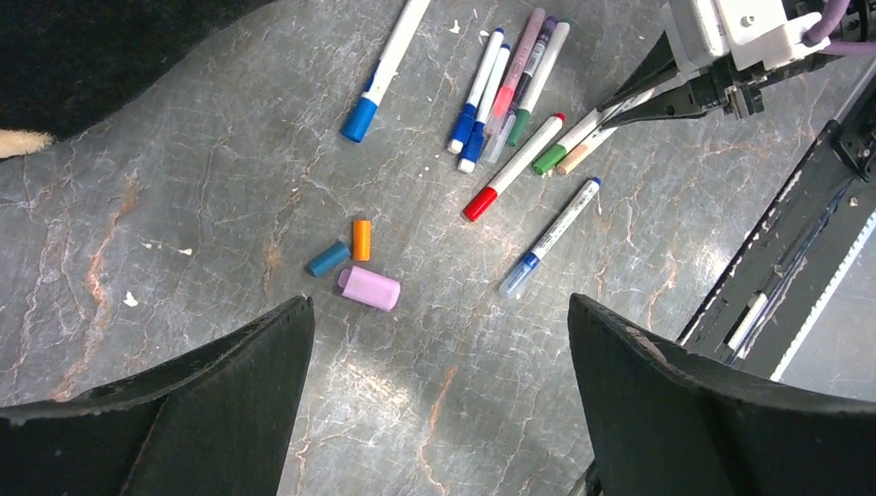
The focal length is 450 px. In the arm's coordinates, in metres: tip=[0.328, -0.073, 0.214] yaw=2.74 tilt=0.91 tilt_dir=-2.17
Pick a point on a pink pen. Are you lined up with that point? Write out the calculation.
Pink pen: pixel (506, 95)
Spot straight below the gripper: (378, 276)
Gap right in the picture ≈ 0.104 m
Gap up in the picture ≈ 0.143 m
Picture right, in the arm's axes = (cos(yaw), sin(yaw)) = (cos(2.74), sin(2.74)) = (-0.920, 0.391)
Picture up, in the arm's axes = (-sin(yaw), cos(yaw)) = (-0.391, -0.920)
Move = gap right × picture right + gap up × picture up = 0.104 × (-0.920, 0.391) + 0.143 × (-0.391, -0.920) = (-0.152, -0.091) m
Goal = tip + move = (0.328, -0.073) + (-0.152, -0.091) = (0.176, -0.164) m
Length of the move = √((-0.152)² + (-0.091)²) = 0.177 m
Lined up (within 0.02 m)? 0.177 ≥ 0.02, so no
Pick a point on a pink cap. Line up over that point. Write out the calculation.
Pink cap: pixel (369, 288)
Spot straight below the gripper: (378, 276)
Gap right in the picture ≈ -0.007 m
Gap up in the picture ≈ -0.009 m
Picture right, in the arm's axes = (cos(yaw), sin(yaw)) = (cos(2.74), sin(2.74)) = (-0.920, 0.391)
Picture up, in the arm's axes = (-sin(yaw), cos(yaw)) = (-0.391, -0.920)
Move = gap right × picture right + gap up × picture up = -0.007 × (-0.920, 0.391) + (-0.009) × (-0.391, -0.920) = (0.010, 0.006) m
Goal = tip + move = (0.328, -0.073) + (0.010, 0.006) = (0.338, -0.067) m
Length of the move = √(0.010² + 0.006²) = 0.012 m
Already lined up (within 0.02 m)? 0.012 < 0.02, so yes
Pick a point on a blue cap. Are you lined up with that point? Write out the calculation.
Blue cap: pixel (360, 118)
Spot straight below the gripper: (378, 276)
Gap right in the picture ≈ -0.013 m
Gap up in the picture ≈ 0.116 m
Picture right, in the arm's axes = (cos(yaw), sin(yaw)) = (cos(2.74), sin(2.74)) = (-0.920, 0.391)
Picture up, in the arm's axes = (-sin(yaw), cos(yaw)) = (-0.391, -0.920)
Move = gap right × picture right + gap up × picture up = -0.013 × (-0.920, 0.391) + 0.116 × (-0.391, -0.920) = (-0.033, -0.112) m
Goal = tip + move = (0.328, -0.073) + (-0.033, -0.112) = (0.295, -0.185) m
Length of the move = √((-0.033)² + (-0.112)²) = 0.117 m
Lined up (within 0.02 m)? 0.117 ≥ 0.02, so no
